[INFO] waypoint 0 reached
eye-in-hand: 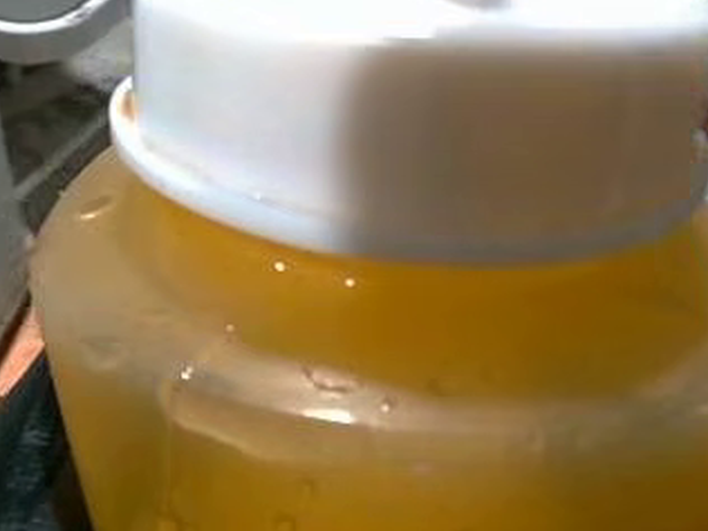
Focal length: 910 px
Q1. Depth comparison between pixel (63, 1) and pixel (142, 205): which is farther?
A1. pixel (63, 1)

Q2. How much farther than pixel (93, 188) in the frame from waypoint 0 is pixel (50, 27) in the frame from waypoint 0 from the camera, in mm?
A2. 783 millimeters

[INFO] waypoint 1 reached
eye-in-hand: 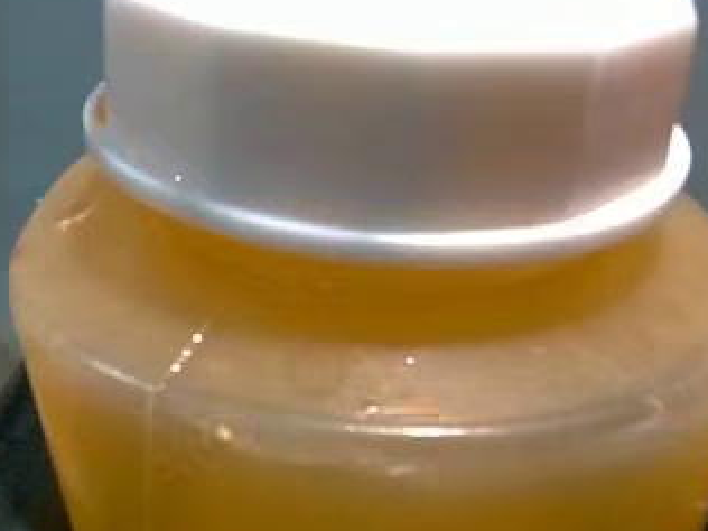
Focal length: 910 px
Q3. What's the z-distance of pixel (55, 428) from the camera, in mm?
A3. 58 millimeters

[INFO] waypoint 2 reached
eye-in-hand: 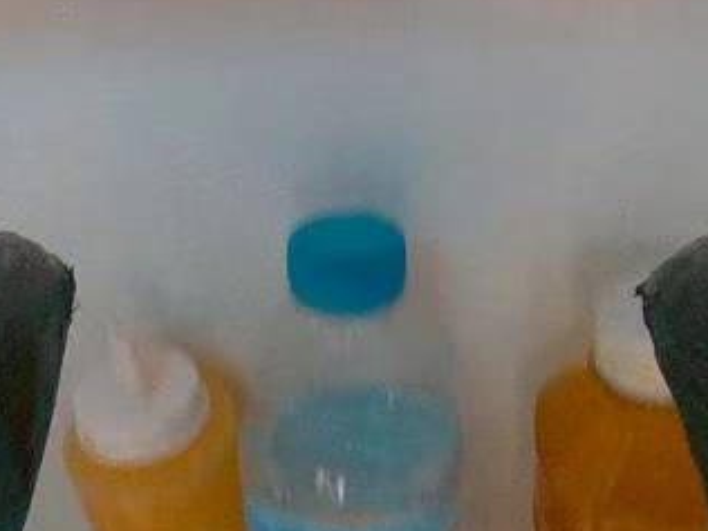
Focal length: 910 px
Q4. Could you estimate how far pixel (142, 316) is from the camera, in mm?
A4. 293 millimeters

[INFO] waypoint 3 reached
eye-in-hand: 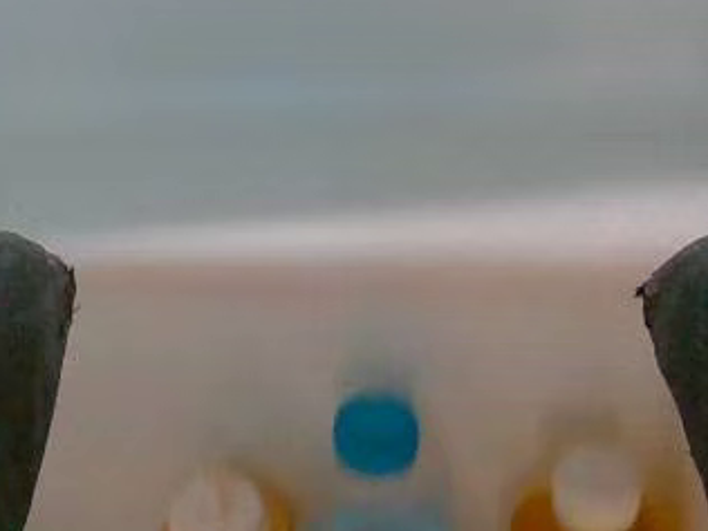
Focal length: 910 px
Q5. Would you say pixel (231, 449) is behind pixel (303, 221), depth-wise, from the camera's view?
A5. yes

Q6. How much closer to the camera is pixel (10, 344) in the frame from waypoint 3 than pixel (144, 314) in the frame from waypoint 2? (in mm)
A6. 212 millimeters

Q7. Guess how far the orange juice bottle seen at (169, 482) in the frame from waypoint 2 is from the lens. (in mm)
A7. 265 millimeters

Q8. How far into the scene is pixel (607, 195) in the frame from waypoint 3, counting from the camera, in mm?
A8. 208 millimeters

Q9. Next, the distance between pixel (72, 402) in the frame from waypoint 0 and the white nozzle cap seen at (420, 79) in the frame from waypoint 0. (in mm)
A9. 31 millimeters

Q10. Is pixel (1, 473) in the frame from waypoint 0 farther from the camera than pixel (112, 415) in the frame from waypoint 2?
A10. no

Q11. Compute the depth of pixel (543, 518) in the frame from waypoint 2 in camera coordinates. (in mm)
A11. 257 millimeters

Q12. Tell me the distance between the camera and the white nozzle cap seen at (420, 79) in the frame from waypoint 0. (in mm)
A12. 55 millimeters

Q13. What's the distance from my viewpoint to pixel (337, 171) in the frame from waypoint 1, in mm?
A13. 54 millimeters

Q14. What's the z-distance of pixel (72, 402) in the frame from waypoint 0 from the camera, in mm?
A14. 60 millimeters

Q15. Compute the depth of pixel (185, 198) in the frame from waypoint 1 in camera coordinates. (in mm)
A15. 57 millimeters

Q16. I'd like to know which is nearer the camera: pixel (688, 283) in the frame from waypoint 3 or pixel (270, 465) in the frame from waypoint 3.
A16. pixel (688, 283) in the frame from waypoint 3

